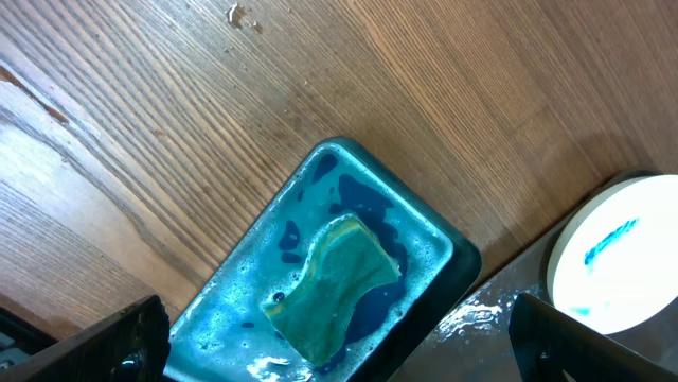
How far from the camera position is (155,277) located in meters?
0.285

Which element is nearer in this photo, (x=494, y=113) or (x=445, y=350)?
(x=494, y=113)

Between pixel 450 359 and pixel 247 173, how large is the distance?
28.5 centimetres

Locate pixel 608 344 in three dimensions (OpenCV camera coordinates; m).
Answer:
(0.052, 0.029, 0.066)

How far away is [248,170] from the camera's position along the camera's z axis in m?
0.281

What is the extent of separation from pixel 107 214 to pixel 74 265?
0.050m

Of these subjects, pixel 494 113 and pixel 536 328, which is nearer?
pixel 536 328

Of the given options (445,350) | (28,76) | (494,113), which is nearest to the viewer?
(28,76)

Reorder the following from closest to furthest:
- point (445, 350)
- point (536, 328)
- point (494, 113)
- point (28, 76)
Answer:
1. point (536, 328)
2. point (28, 76)
3. point (494, 113)
4. point (445, 350)

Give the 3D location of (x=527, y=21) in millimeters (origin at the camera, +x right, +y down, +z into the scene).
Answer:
(165, -150, 300)

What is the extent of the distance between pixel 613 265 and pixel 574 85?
19.8cm

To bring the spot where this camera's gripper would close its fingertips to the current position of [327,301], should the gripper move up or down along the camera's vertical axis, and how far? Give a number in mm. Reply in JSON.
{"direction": "down", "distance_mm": 60}

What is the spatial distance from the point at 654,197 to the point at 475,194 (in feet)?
0.625

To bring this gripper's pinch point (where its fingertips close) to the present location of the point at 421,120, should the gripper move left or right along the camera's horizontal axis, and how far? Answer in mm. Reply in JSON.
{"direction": "right", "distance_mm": 72}

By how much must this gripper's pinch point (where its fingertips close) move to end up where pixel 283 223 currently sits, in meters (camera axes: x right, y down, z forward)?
(-0.047, -0.007, 0.199)

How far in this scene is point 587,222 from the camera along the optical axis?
33.6 cm

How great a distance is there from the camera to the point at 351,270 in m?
0.298

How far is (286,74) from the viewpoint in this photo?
0.270 metres

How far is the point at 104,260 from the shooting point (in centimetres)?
27.4

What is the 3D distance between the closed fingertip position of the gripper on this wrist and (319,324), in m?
0.219

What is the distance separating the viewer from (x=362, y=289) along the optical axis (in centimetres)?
30.9

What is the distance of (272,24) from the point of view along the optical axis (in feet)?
0.854

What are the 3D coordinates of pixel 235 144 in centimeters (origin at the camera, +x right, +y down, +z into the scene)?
(-8.3, -3.8, 27.4)

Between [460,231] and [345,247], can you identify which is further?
[460,231]

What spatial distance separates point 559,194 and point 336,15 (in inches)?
10.94

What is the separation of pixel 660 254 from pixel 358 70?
38.7cm

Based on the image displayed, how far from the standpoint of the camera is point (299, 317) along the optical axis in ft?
0.972
